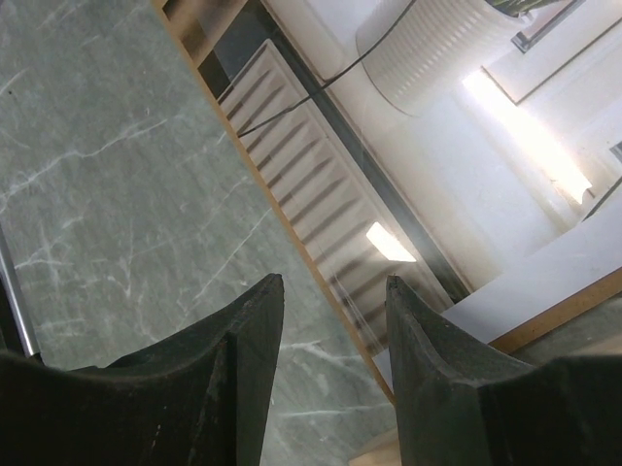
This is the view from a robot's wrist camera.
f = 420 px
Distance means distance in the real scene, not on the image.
| pixel <619, 98> to pixel <385, 173> straight line | 75 mm |
| camera depth of pixel <215, 220> | 213 mm |
| pixel <619, 98> camera range | 109 mm |
